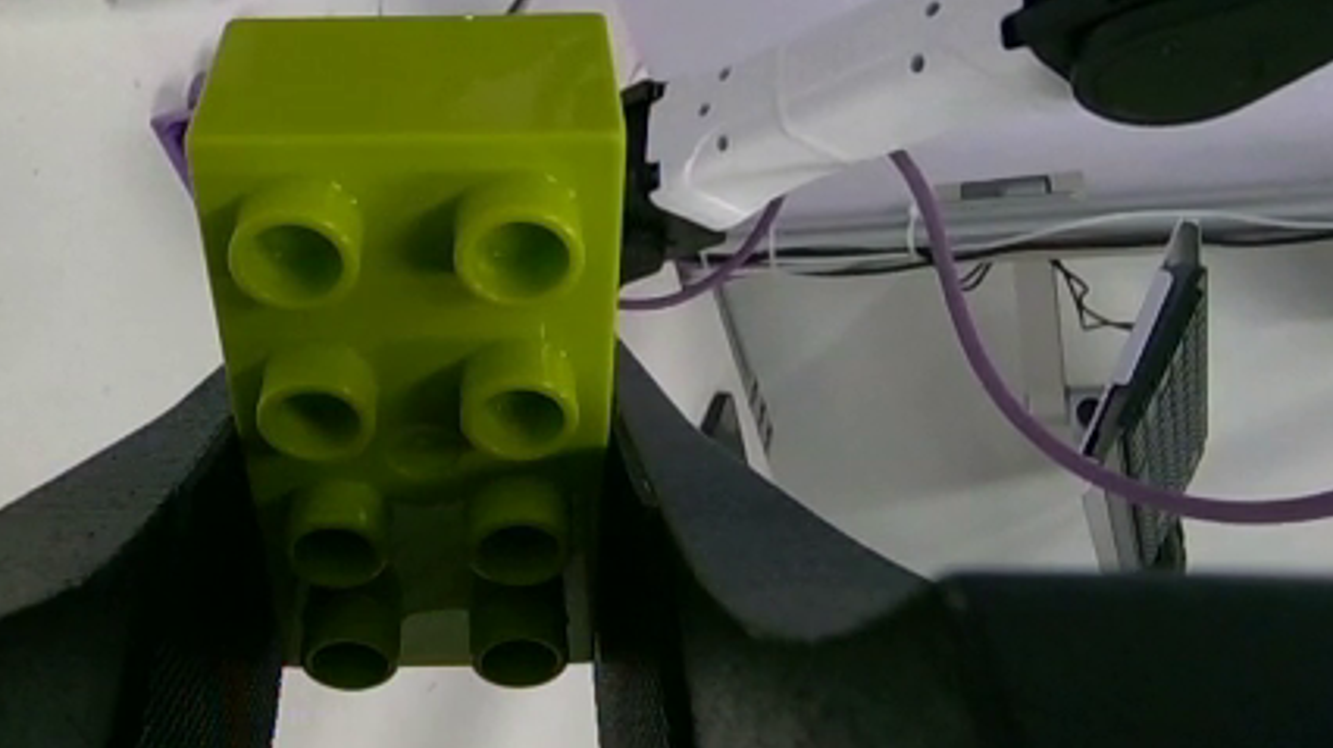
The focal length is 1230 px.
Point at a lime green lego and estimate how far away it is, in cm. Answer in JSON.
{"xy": [408, 176], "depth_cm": 8.9}
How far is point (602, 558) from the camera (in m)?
0.107
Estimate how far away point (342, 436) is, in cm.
10.1
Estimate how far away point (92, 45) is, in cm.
45.6
